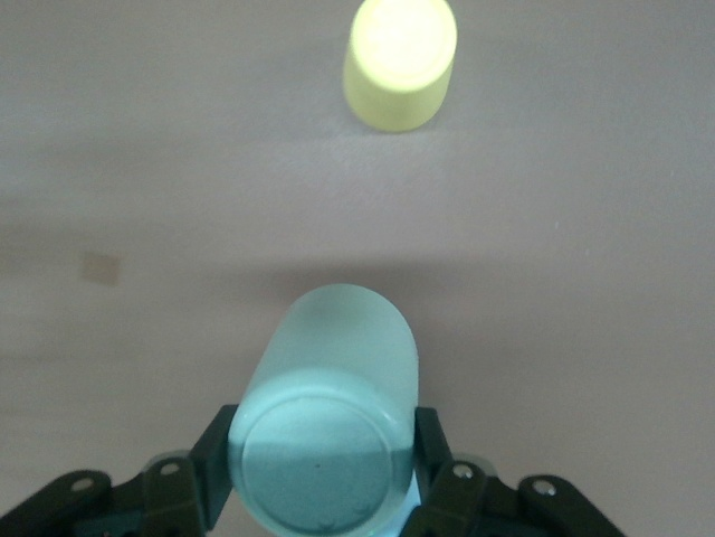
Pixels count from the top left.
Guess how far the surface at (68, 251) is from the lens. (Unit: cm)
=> The depth is 33 centimetres.
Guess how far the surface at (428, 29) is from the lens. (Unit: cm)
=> The depth is 23 centimetres.
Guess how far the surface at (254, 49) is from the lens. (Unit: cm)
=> The depth is 31 centimetres.
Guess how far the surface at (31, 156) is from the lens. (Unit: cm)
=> The depth is 32 centimetres.
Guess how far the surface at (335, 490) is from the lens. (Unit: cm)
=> The depth is 12 centimetres.
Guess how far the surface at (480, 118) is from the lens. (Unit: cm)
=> The depth is 31 centimetres.
